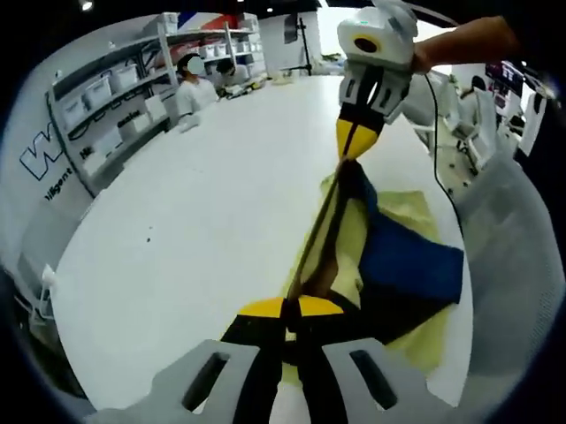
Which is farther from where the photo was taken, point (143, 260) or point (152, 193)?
point (152, 193)

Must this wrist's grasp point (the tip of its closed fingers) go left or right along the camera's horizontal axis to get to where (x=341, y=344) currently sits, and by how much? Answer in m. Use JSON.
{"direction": "right", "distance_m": 0.023}

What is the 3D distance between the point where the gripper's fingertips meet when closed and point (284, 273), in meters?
0.12

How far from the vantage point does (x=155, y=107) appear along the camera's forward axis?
154.4cm

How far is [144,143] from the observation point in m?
1.85

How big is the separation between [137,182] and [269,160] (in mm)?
482

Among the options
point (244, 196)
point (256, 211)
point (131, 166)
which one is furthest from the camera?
point (131, 166)

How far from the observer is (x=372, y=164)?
0.37m

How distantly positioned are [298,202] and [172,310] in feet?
0.89

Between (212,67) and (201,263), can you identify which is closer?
(201,263)

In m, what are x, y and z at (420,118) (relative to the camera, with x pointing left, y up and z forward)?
(-0.715, 0.495, 0.724)

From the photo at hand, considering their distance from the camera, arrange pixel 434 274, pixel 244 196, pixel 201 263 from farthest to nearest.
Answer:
pixel 244 196, pixel 201 263, pixel 434 274

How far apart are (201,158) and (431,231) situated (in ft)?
1.92

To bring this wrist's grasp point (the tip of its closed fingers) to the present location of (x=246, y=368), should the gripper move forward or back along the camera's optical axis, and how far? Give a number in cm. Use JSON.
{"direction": "back", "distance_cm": 8.0}

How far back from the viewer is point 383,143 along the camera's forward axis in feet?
1.42

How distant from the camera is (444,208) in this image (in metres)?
0.27

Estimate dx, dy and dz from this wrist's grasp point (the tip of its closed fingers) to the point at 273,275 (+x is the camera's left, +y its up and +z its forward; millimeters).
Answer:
(15, -34, 114)

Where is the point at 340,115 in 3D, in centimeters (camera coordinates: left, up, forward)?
(-6.1, 10.8, 18.5)

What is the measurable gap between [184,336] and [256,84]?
1.43 metres

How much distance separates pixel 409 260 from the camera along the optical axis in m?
0.22

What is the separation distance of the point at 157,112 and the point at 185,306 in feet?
7.68

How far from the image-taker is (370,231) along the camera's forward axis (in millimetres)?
259

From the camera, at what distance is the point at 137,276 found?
250mm

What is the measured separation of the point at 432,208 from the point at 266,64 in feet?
16.70

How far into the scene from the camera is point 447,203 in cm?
27.1

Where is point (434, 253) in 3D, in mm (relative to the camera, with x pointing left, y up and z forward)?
(-221, -64, 212)

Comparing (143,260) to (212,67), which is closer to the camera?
(143,260)
